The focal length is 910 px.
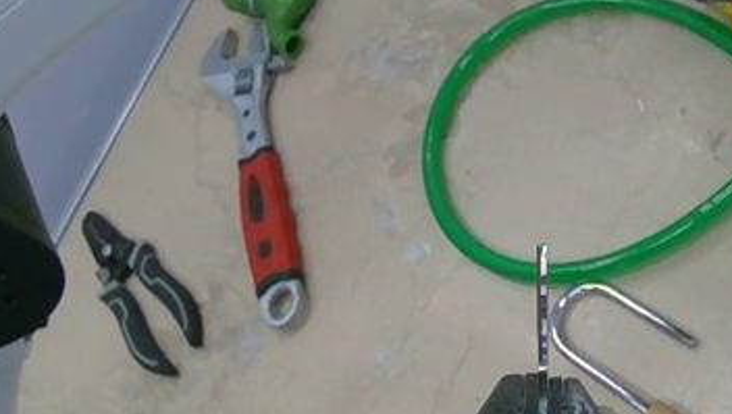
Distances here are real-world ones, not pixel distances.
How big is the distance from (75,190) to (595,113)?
0.493 m

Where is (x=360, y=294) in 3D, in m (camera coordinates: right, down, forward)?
(-0.001, 0.055, 0.574)

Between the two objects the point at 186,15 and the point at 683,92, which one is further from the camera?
the point at 186,15

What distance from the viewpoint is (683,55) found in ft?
1.628

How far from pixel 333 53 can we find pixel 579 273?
0.896ft

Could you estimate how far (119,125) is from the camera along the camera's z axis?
2.640ft

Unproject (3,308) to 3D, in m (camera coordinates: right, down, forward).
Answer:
(-0.127, 0.037, 0.355)

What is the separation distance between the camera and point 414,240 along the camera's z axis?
0.564m

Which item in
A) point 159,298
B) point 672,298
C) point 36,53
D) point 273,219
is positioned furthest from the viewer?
point 159,298

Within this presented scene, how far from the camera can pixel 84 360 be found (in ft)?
2.321

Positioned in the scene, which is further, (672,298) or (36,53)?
(672,298)

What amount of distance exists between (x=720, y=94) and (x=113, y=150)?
19.52 inches

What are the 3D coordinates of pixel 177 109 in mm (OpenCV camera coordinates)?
(-141, -75, 750)

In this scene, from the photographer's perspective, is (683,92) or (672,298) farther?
(683,92)

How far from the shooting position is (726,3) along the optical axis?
48.3cm

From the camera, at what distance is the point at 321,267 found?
0.602m

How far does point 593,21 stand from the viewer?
1.776 ft

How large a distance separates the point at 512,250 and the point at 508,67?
0.124 m

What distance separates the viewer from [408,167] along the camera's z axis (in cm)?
58.7

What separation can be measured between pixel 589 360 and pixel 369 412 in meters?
0.145

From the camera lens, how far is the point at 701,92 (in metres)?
0.481

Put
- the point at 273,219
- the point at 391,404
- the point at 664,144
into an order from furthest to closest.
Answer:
the point at 273,219 > the point at 391,404 > the point at 664,144

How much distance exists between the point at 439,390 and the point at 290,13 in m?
0.310
